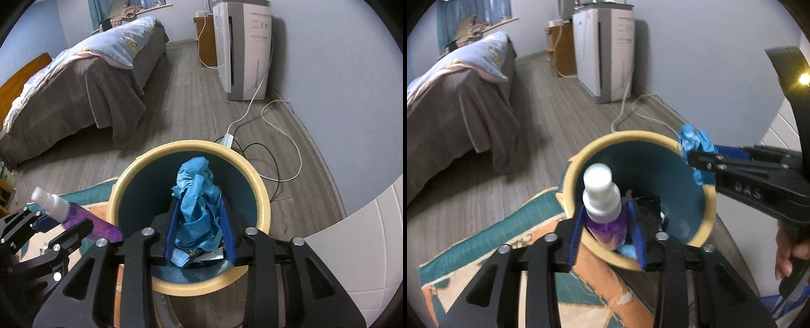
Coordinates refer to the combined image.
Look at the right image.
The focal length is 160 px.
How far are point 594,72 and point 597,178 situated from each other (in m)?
0.846

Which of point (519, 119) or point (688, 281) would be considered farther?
point (519, 119)

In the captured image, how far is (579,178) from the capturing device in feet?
0.888

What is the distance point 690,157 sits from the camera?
15.6 centimetres

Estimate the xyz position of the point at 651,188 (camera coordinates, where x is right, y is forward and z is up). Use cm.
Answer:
(11.6, 41.9, -6.5)

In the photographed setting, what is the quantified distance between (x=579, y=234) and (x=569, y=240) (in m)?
0.014

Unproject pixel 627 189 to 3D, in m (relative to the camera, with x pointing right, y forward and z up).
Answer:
(0.054, 0.442, -0.072)

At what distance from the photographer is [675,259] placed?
5.8 cm

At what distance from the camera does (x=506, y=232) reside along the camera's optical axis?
0.681ft

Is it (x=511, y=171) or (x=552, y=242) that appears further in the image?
(x=511, y=171)

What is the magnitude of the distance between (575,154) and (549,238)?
0.589 metres

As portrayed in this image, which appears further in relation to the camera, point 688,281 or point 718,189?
point 688,281

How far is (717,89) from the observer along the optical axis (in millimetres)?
456

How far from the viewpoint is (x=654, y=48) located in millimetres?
647

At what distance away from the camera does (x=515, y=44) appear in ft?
5.876

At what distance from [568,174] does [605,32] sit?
0.739 m

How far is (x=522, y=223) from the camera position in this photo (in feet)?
0.725
